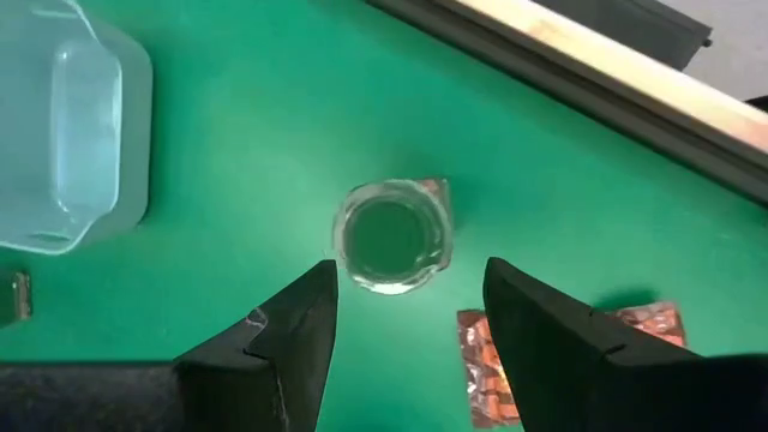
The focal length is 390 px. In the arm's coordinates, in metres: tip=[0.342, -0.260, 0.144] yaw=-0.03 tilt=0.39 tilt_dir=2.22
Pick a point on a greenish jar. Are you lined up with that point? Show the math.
Greenish jar: at (393, 235)
Going straight down, the gripper lands at: (435, 258)
Error right in the picture ~ -0.016 m
Error up in the picture ~ 0.009 m
Picture right, in the arm's axes = (cos(yaw), sin(yaw)) = (cos(-0.03), sin(-0.03)) = (1.000, -0.030)
Picture up, in the arm's axes = (-sin(yaw), cos(yaw)) = (0.030, 1.000)
Move = error right * picture right + error up * picture up = -0.016 * (1.000, -0.030) + 0.009 * (0.030, 1.000) = (-0.016, 0.009) m
Goal = tip + move = (0.342, -0.260) + (-0.016, 0.009) = (0.326, -0.251) m
Distance to move = sqrt((-0.016)**2 + 0.009**2) = 0.018 m
Lined up (within 0.02 m)? 0.018 < 0.02, so yes
